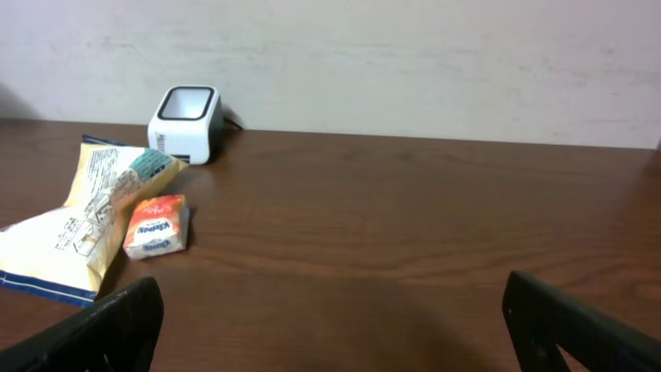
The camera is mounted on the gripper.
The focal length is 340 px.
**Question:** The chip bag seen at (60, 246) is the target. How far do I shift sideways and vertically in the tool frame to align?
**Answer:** Left: 22.7 centimetres and down: 9.3 centimetres.

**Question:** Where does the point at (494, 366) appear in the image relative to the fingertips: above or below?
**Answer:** Below.

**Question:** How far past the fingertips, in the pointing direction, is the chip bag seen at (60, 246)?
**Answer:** Approximately 16.1 centimetres.

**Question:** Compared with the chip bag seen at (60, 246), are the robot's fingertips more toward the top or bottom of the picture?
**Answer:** Bottom.

